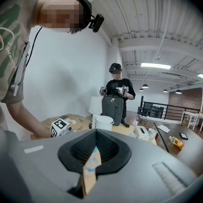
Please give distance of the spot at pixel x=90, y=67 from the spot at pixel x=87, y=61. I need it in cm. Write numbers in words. twelve centimetres
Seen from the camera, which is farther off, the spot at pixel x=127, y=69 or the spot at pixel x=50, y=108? the spot at pixel x=127, y=69
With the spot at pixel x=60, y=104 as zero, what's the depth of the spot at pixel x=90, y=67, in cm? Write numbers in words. thirty-seven centimetres
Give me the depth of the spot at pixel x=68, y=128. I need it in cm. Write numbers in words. twenty-six centimetres
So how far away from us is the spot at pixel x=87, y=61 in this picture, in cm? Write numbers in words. eighty-seven centimetres
